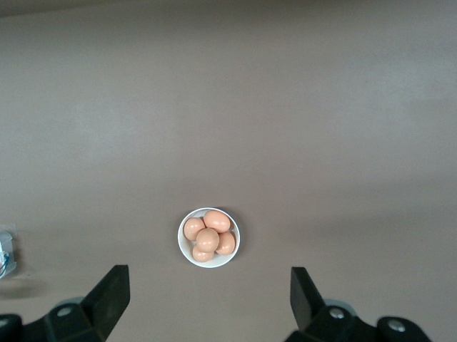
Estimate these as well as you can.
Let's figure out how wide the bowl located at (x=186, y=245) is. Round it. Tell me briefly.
roughly 0.12 metres
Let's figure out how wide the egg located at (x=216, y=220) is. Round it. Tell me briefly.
roughly 0.03 metres
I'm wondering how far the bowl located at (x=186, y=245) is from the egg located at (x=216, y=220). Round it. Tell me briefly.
0.08 metres or so.
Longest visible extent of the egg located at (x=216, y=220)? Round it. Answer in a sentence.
It's about 0.05 metres long.
